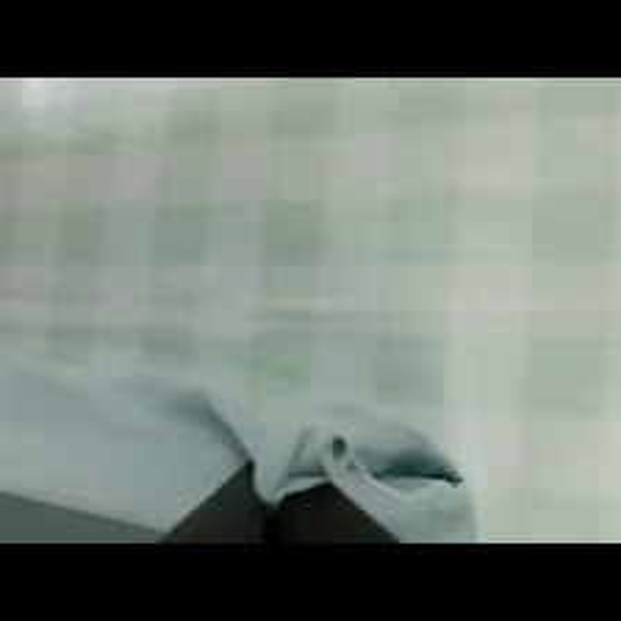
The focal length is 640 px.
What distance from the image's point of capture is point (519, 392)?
1.140 feet

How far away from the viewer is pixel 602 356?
0.335 m

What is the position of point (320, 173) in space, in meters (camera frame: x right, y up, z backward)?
(0.032, 0.108, -0.399)

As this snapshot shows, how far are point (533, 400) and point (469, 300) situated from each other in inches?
2.56

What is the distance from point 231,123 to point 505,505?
0.950 feet

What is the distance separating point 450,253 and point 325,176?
3.62 inches

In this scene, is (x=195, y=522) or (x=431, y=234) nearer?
(x=195, y=522)

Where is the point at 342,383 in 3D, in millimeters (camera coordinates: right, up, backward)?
(44, -23, -382)

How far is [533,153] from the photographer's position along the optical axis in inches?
14.04

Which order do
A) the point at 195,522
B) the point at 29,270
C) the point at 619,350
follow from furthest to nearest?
the point at 29,270 → the point at 619,350 → the point at 195,522

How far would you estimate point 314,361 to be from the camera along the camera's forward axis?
1.275ft

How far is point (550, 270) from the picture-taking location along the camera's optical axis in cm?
35.1

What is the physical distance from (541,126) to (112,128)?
281 mm

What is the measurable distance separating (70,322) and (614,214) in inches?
13.62

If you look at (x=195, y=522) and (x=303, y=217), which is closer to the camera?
(x=195, y=522)

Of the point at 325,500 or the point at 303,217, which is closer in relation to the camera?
the point at 325,500

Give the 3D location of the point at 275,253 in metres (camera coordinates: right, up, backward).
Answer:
(0.004, 0.058, -0.404)

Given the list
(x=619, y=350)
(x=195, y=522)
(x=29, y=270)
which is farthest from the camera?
(x=29, y=270)

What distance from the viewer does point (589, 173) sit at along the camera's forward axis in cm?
35.0

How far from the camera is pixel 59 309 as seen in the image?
448 millimetres

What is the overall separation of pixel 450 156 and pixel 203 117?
0.541ft

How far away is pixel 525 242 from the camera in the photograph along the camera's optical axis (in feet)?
1.177

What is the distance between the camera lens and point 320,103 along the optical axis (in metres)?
0.401
